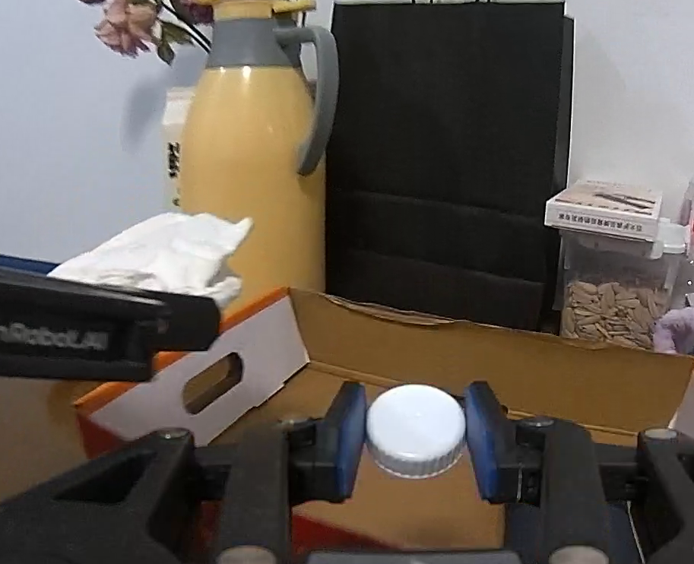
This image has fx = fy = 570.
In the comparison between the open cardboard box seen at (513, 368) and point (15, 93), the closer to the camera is the open cardboard box seen at (513, 368).
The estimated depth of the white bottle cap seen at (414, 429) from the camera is 113mm.
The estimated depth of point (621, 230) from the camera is 415mm.
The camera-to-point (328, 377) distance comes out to 456mm.
